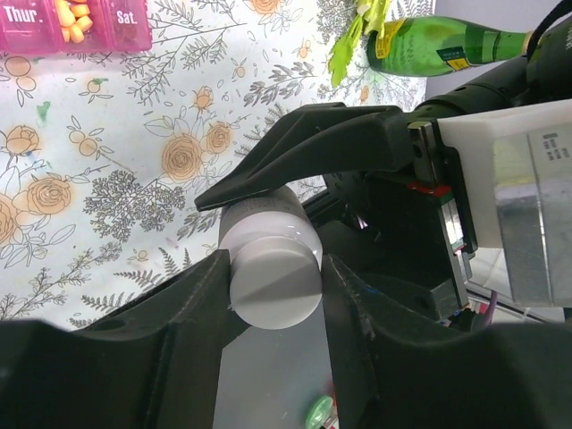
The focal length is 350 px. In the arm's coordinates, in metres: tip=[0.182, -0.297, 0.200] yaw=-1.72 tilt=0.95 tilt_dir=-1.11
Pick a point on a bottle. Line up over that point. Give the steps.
Bottle: pixel (269, 236)
Spot straight below the gripper: (275, 260)
Offset right in the picture ≈ 0.000 m
Offset up in the picture ≈ 0.010 m
Picture right, in the arm's axes = (cos(yaw), sin(yaw)) = (cos(-1.72), sin(-1.72)) = (-0.149, -0.989)
Picture up, in the arm's axes = (-sin(yaw), cos(yaw)) = (0.989, -0.149)
Move = offset right × picture right + offset up × picture up = 0.000 × (-0.149, -0.989) + 0.010 × (0.989, -0.149) = (0.010, -0.001) m
Target = tip + move = (0.182, -0.297) + (0.010, -0.001) = (0.192, -0.298) m
Distance to move = √(0.010² + (-0.001)²) = 0.010 m
Lined up before the move (within 0.02 m)? 0.010 < 0.02, so yes
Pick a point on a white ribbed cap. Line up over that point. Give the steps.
White ribbed cap: pixel (277, 277)
Spot straight below the gripper: (275, 260)
Offset right in the picture ≈ -0.007 m
Offset up in the picture ≈ -0.002 m
Picture right, in the arm's axes = (cos(yaw), sin(yaw)) = (cos(-1.72), sin(-1.72)) = (-0.149, -0.989)
Picture up, in the arm's axes = (-sin(yaw), cos(yaw)) = (0.989, -0.149)
Move = offset right × picture right + offset up × picture up = -0.007 × (-0.149, -0.989) + (-0.002) × (0.989, -0.149) = (-0.001, 0.007) m
Target = tip + move = (0.182, -0.297) + (-0.001, 0.007) = (0.181, -0.290) m
Distance to move = √((-0.001)² + 0.007²) = 0.007 m
Lined up before the move (within 0.02 m)? 0.007 < 0.02, so yes
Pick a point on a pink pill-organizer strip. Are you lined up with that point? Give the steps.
Pink pill-organizer strip: pixel (30, 27)
Spot straight below the gripper: (275, 260)
Offset right in the picture ≈ -0.028 m
Offset up in the picture ≈ 0.097 m
Picture right, in the arm's axes = (cos(yaw), sin(yaw)) = (cos(-1.72), sin(-1.72)) = (-0.149, -0.989)
Picture up, in the arm's axes = (-sin(yaw), cos(yaw)) = (0.989, -0.149)
Move = offset right × picture right + offset up × picture up = -0.028 × (-0.149, -0.989) + 0.097 × (0.989, -0.149) = (0.100, 0.013) m
Target = tip + move = (0.182, -0.297) + (0.100, 0.013) = (0.282, -0.284) m
Distance to move = √(0.100² + 0.013²) = 0.101 m
Lined up (within 0.02 m)? 0.101 ≥ 0.02, so no
